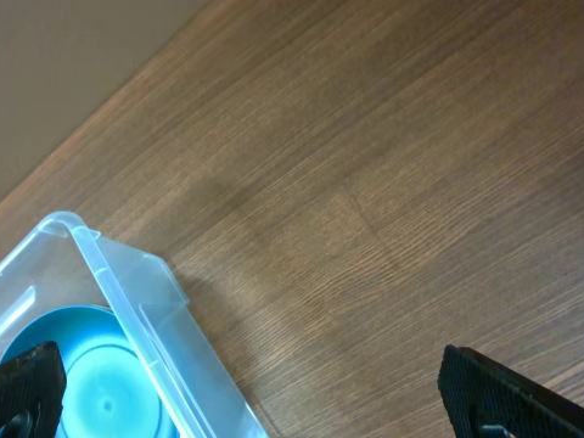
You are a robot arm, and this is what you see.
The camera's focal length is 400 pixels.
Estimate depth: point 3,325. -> about 34.4 centimeters
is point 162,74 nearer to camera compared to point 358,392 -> no
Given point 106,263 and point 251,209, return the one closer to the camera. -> point 106,263
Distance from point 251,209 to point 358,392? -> about 19.6 centimeters
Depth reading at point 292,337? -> about 36.8 centimeters
